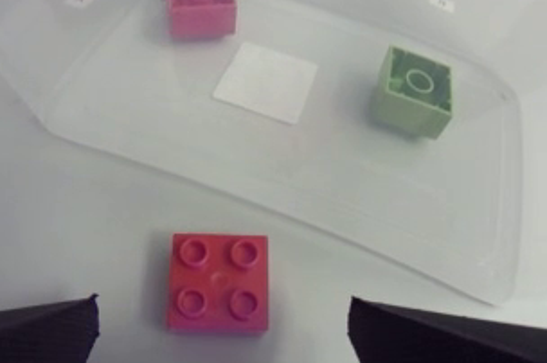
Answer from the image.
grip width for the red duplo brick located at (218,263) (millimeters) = 31
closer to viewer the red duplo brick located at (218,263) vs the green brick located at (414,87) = red duplo brick
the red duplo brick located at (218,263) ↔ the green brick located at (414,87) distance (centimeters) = 11.4
